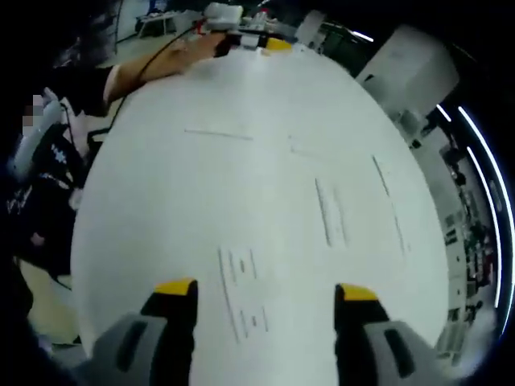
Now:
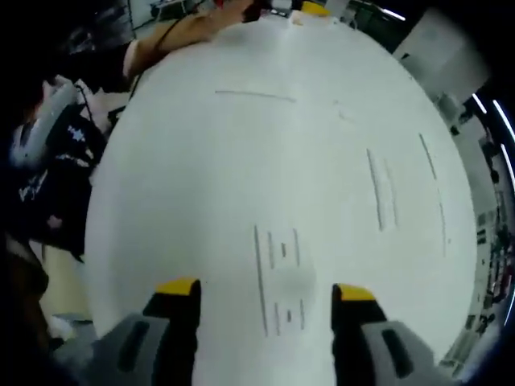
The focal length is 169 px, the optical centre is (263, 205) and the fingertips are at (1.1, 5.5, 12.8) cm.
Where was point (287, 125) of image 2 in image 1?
[244, 162]
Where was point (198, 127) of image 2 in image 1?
[169, 164]
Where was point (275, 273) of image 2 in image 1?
[237, 285]
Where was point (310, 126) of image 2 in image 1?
[263, 162]
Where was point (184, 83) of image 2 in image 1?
[158, 118]
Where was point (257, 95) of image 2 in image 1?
[220, 135]
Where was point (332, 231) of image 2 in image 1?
[283, 249]
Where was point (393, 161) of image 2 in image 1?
[343, 185]
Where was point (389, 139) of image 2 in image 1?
[340, 166]
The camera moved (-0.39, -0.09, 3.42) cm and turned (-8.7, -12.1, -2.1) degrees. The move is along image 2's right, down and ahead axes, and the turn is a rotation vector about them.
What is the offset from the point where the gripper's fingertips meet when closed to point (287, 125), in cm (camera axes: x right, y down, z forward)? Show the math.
Same point in image 1: (244, 162)
Lens distortion: small
Corrected for the turn = (244, 162) rotated by (8.7, 12.1, 2.1) degrees = (282, 133)
Shift in y = 133 - 125 = 8 px, too small to triangulate
Estimated depth: about 16.3 cm
Right of the camera: about 2.5 cm
Down from the camera: about -8.4 cm
Offset = (right, down, depth) - fingertips = (2.5, -8.4, 16.3) - (1.1, 5.5, 12.8) = (1.4, -13.9, 3.5) cm
Between the fingers? no
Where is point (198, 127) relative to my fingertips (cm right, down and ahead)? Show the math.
Same point in image 1: (169, 164)
Lens distortion: too large to triangulate
Estimated depth: about 14.7 cm
Right of the camera: about -6.5 cm
Down from the camera: about -7.8 cm
Offset = (right, down, depth) - fingertips = (-6.5, -7.8, 14.7) - (1.1, 5.5, 12.8) = (-7.6, -13.3, 1.9) cm
Between the fingers? no
